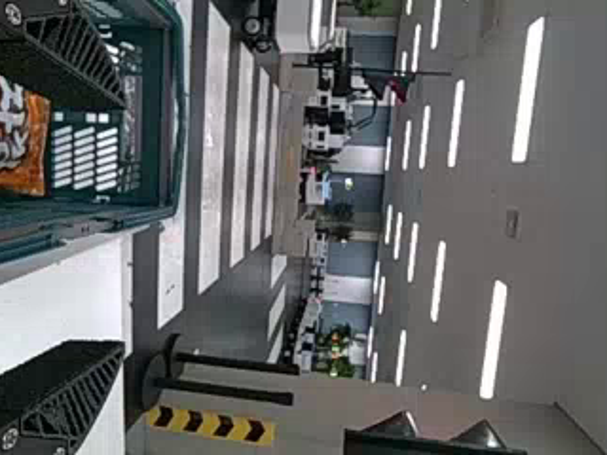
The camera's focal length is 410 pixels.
Point (556, 330) is at a depth of 10.1 feet.
Of point (294, 44) and point (27, 243), the lower depth value goes to point (27, 243).
Measured from the camera, point (162, 182) is 1.4 feet away.
